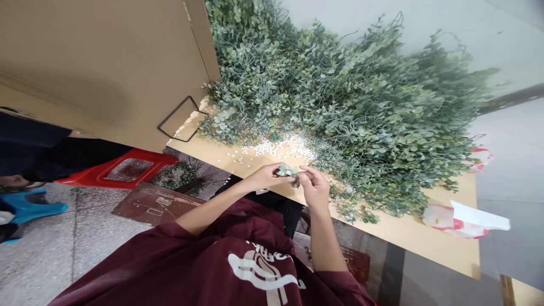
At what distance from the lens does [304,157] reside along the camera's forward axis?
462 millimetres

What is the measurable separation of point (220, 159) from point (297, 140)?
27.5cm

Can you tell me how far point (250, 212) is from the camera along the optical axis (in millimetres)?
472

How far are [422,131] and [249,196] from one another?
572 millimetres

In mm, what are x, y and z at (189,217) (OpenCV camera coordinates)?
(-174, 193, 307)

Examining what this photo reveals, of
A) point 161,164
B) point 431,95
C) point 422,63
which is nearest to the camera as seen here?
point 431,95

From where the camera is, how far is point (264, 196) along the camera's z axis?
0.556 metres

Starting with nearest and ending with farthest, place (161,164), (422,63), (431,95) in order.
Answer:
1. (431,95)
2. (422,63)
3. (161,164)

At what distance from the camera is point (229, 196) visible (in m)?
0.318

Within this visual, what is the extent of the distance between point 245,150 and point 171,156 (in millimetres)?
958

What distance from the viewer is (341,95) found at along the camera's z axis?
407 millimetres

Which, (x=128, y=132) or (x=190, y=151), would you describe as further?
(x=190, y=151)

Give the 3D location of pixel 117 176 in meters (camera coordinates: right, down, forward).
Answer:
(-1.179, 0.248, 1.064)

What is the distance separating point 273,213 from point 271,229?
76 mm

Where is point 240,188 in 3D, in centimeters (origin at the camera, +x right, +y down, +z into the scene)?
(-6.1, 11.0, 32.1)

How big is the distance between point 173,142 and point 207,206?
0.274 m

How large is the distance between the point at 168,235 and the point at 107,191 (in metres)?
1.285

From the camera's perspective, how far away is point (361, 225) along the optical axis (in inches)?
16.66

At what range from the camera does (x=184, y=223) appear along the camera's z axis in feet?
1.002

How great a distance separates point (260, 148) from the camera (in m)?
0.442

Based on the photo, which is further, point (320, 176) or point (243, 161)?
point (243, 161)

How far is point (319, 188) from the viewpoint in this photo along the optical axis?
0.312 metres

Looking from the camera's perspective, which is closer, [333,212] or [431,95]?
[431,95]
